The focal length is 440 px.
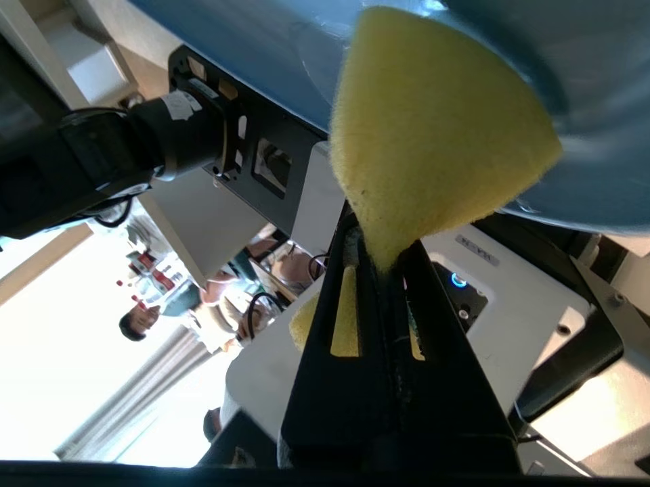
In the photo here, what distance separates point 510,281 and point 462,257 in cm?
4.2

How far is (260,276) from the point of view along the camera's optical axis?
210.8cm

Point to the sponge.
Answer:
[433, 135]

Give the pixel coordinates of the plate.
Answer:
[643, 102]

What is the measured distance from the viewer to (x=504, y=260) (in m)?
0.357

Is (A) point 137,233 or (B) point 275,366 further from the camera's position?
(A) point 137,233

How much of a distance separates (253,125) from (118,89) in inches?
124.96

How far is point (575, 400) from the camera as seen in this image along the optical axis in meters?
0.379

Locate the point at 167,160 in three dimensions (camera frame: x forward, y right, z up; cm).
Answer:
(44.9, -16.1, 8.5)

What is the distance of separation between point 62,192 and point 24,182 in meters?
0.028

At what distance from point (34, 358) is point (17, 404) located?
418mm

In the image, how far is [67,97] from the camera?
1.049m

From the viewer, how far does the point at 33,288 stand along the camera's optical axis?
11.011 feet

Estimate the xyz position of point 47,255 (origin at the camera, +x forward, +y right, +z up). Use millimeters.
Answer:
(3477, -2207, -94)

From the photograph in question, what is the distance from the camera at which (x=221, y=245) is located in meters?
1.737

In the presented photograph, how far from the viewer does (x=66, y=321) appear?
358.6 centimetres

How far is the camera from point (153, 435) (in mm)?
4031

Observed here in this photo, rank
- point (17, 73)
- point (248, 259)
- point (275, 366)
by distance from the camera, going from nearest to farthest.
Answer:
point (275, 366)
point (17, 73)
point (248, 259)

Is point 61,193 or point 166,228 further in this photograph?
point 166,228
